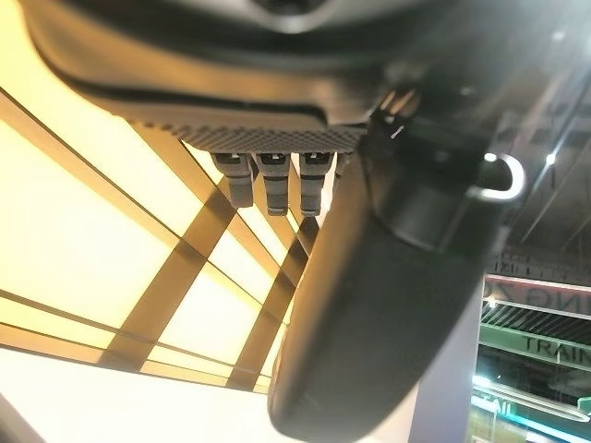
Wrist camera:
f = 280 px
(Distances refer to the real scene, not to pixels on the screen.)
| the point at (359, 158) to the point at (317, 273) dist | 29 mm. |
| depth of the point at (234, 147) | 88 mm. |
| distance from camera to the point at (98, 31) | 44 mm. |
| the point at (359, 158) z-depth | 63 mm. |
| nearest to cam (the point at (340, 361)|the point at (118, 189)) | The point at (340, 361). |
| range the point at (118, 189) to the point at (98, 31) | 677 mm. |
| camera-to-point at (530, 94) distance | 54 mm. |
| the point at (317, 273) distance from viewpoint | 69 mm. |
